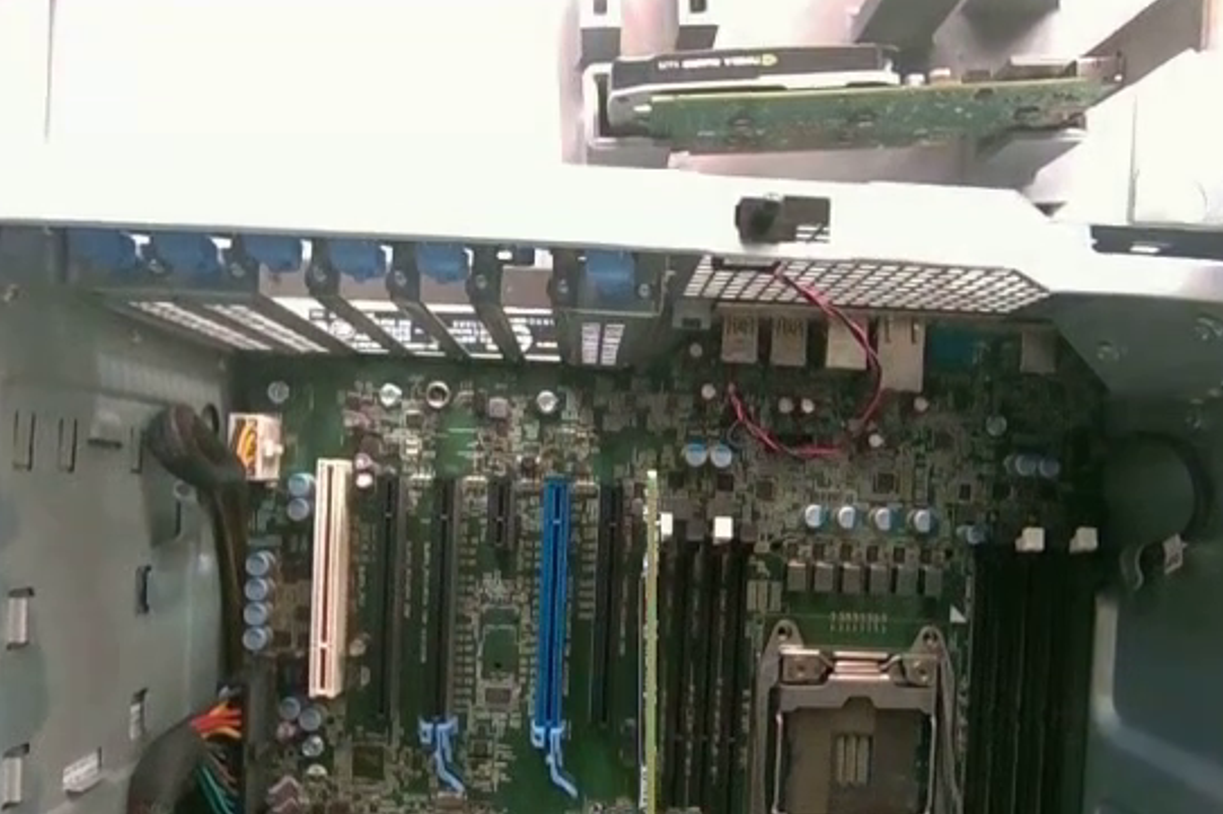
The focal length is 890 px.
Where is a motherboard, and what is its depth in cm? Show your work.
Location: (553, 596)
Edges: (250, 664), (1023, 613)
Size in the image = sqrt((1023 - 250)^2 + (664 - 613)^2) = 775 px
Physical size ≈ 29.3 cm
Depth = focal length * physical size / size in the image = 890 * 29.3 / 775 = 33.6 cm
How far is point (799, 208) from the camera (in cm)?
18.5
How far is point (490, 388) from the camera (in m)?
0.34
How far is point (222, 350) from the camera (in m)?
0.32
